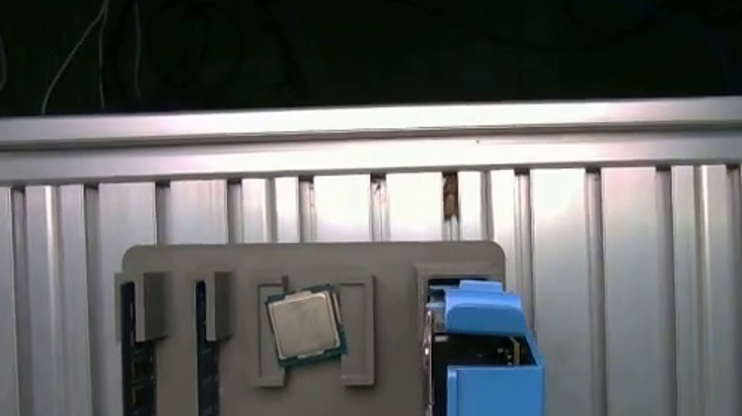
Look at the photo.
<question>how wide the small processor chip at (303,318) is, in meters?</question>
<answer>0.035 meters</answer>
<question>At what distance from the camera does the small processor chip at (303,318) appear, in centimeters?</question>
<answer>30.7 centimeters</answer>
